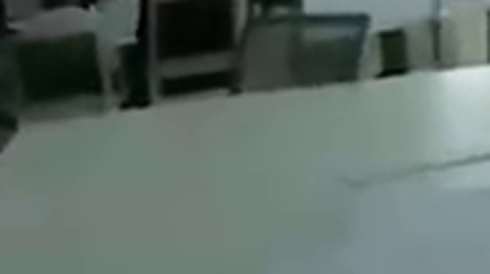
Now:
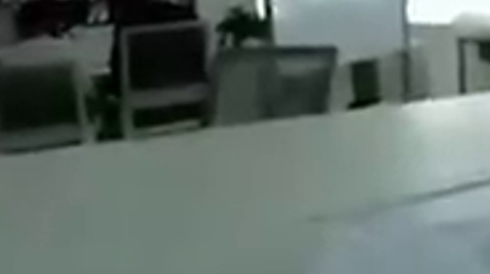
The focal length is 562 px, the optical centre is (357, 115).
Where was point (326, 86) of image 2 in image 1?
[356, 54]
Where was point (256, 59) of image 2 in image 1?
[285, 28]
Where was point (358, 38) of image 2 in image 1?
[388, 7]
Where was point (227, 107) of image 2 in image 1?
[256, 75]
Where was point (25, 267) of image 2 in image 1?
[54, 233]
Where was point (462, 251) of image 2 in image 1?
out of view
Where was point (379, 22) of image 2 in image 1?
out of view
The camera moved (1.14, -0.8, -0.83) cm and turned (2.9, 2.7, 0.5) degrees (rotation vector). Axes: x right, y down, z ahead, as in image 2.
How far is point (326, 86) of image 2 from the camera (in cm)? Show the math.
Match in image 1: (356, 54)
Lens distortion: small
Corrected for the turn = (356, 54) rotated by (-2.9, -2.7, -0.5) degrees = (329, 83)
Shift in x = 329 - 326 = 3 px, too small to triangulate
Estimated depth ≈ 135.8 cm
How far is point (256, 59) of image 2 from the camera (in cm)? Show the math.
Match in image 1: (285, 28)
Lens distortion: small
Corrected for the turn = (285, 28) rotated by (-2.9, -2.7, -0.5) degrees = (258, 57)
Shift in x = 258 - 256 = 2 px, too small to triangulate
Estimated depth ≈ 147.2 cm
